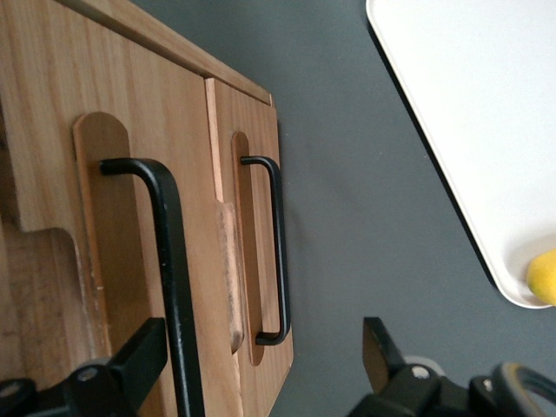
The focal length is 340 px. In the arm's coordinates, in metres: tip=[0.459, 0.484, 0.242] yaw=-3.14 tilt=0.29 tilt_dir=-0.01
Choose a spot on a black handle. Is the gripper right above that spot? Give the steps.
Black handle: at (269, 339)
Going straight down, the gripper lands at: (338, 225)
Offset right in the image ≈ -0.042 m
Offset up in the image ≈ -0.080 m
Image right, in the arm's axes = (cos(yaw), sin(yaw)) = (cos(-3.14), sin(-3.14)) = (-1.000, -0.002)
Image up, in the arm's axes = (-sin(yaw), cos(yaw)) = (0.002, -1.000)
Move = offset right × image right + offset up × image up = -0.042 × (-1.000, -0.002) + (-0.080) × (0.002, -1.000) = (0.042, 0.080) m
Goal = tip + move = (0.459, 0.484) + (0.042, 0.080) = (0.501, 0.564) m
Length of the move = √(0.042² + 0.080²) = 0.090 m
Lined up (within 0.02 m)? 0.090 ≥ 0.02, so no
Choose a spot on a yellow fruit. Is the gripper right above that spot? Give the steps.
Yellow fruit: at (541, 273)
Going straight down, the gripper lands at: (338, 225)
Offset right in the image ≈ 0.197 m
Offset up in the image ≈ -0.032 m
Image right, in the arm's axes = (cos(yaw), sin(yaw)) = (cos(-3.14), sin(-3.14)) = (-1.000, -0.002)
Image up, in the arm's axes = (-sin(yaw), cos(yaw)) = (0.002, -1.000)
Move = offset right × image right + offset up × image up = 0.197 × (-1.000, -0.002) + (-0.032) × (0.002, -1.000) = (-0.197, 0.032) m
Goal = tip + move = (0.459, 0.484) + (-0.197, 0.032) = (0.262, 0.516) m
Length of the move = √((-0.197)² + 0.032²) = 0.200 m
Lined up (within 0.02 m)? 0.200 ≥ 0.02, so no
